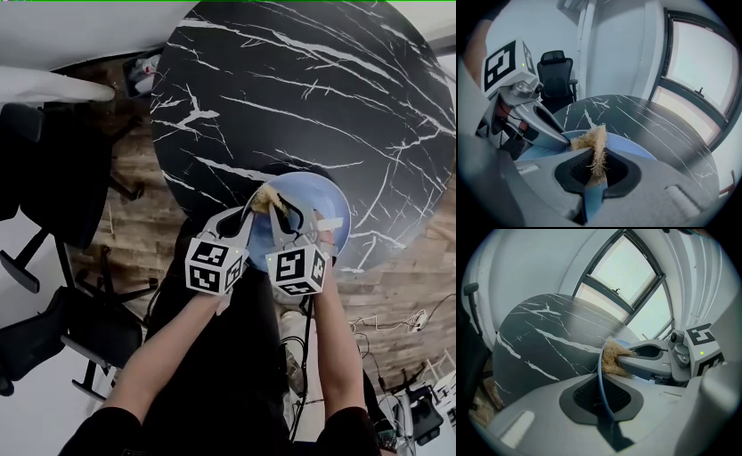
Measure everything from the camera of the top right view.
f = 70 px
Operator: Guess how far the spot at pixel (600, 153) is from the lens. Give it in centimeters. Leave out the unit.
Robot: 9.4
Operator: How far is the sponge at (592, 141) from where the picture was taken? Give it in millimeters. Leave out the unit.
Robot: 109
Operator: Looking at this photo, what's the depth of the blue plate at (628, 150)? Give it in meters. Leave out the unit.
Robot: 0.123
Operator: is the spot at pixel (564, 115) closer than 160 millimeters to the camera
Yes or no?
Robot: No.
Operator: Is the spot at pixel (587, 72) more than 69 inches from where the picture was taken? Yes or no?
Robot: No.
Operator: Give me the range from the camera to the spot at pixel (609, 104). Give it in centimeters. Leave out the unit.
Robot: 31.1
